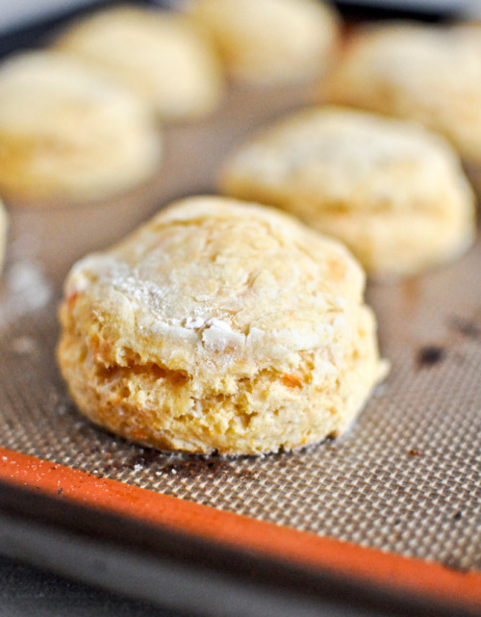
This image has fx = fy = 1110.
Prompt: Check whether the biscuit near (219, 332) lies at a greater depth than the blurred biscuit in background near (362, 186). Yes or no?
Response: No

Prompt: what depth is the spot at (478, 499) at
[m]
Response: 0.204

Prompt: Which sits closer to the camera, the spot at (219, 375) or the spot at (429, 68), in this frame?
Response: spot at (219, 375)

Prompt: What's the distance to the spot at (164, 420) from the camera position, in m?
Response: 0.213

